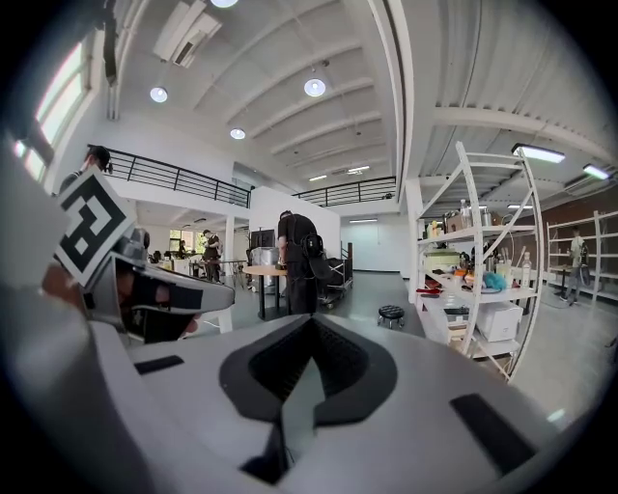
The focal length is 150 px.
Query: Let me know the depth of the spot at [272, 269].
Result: 203.2 cm.
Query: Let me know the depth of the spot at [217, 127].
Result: 427.9 cm.
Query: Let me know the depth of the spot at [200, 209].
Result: 437.2 cm.
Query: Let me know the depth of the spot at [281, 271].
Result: 188.6 cm.
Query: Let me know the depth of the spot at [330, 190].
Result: 585.3 cm.
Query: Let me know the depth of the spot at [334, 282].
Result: 311.5 cm.
